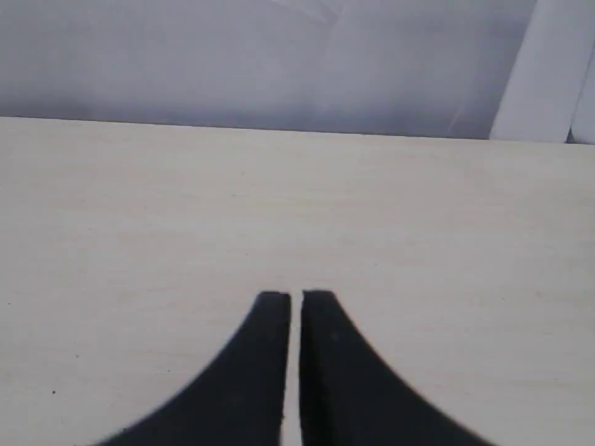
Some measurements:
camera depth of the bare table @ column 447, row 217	21.3 inches
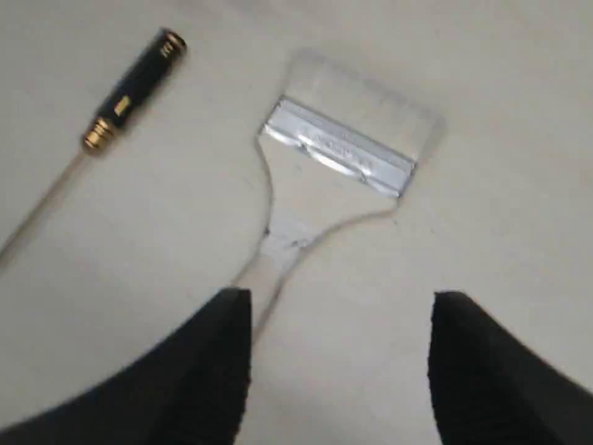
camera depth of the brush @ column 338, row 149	13.3 inches
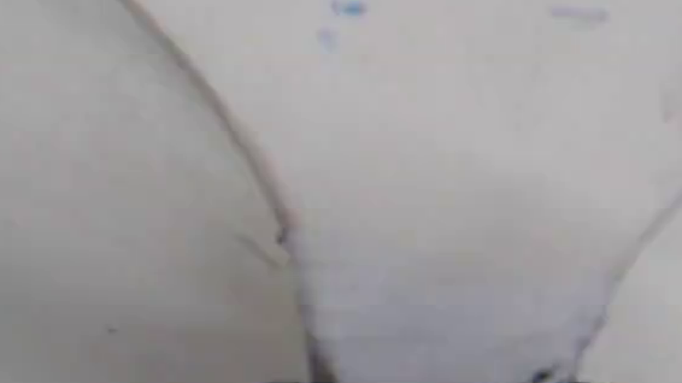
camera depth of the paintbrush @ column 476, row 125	4.1 inches
